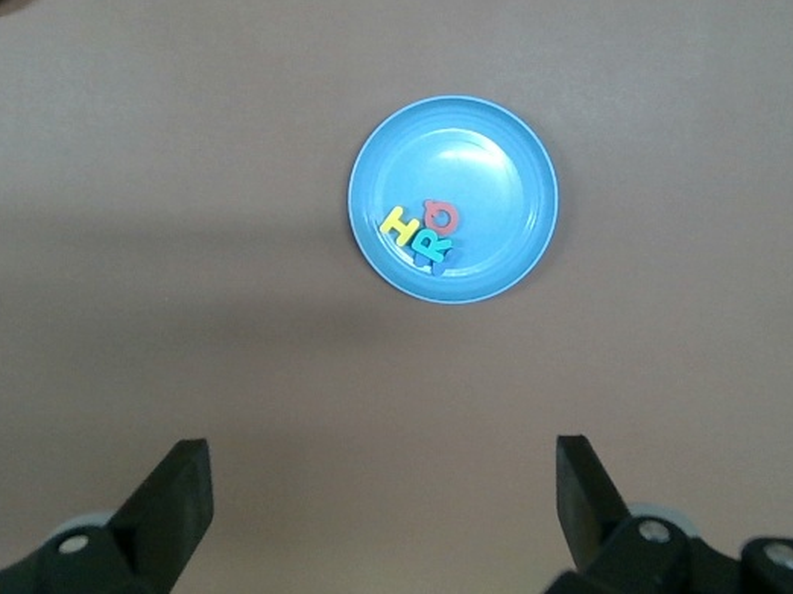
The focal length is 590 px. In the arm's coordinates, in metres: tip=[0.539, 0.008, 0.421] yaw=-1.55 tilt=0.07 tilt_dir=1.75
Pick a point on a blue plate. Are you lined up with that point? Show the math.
Blue plate: at (453, 199)
Where the gripper would land: (436, 239)
Offset right in the image ~ 0.016 m
Offset up in the image ~ 0.038 m
Image right, in the arm's axes = (cos(yaw), sin(yaw)) = (cos(-1.55), sin(-1.55)) = (0.021, -1.000)
Image up, in the arm's axes = (-sin(yaw), cos(yaw)) = (1.000, 0.021)
Move = offset right * image right + offset up * image up = 0.016 * (0.021, -1.000) + 0.038 * (1.000, 0.021) = (0.038, -0.015) m
Target = tip + move = (0.539, 0.008) + (0.038, -0.015) = (0.577, -0.007) m
Length of the move = sqrt(0.038**2 + (-0.015)**2) = 0.041 m
Lined up (within 0.02 m)? 0.041 >= 0.02, so no
